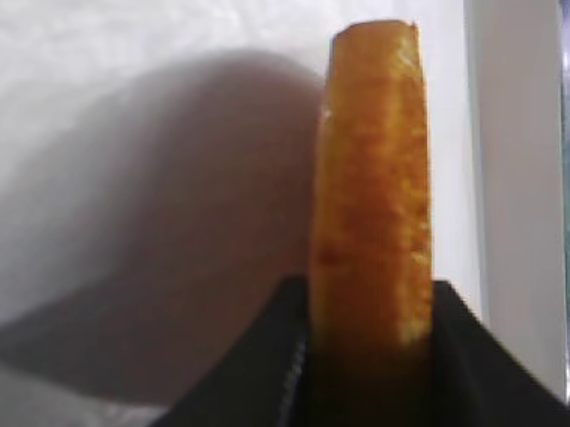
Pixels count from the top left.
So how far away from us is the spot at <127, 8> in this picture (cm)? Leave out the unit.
14.0
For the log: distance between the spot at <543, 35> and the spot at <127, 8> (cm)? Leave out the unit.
13.0
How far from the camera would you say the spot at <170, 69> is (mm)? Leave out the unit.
148
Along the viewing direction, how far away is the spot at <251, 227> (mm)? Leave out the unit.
170
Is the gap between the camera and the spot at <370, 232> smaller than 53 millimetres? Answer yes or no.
No.
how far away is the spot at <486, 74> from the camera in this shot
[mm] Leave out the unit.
222
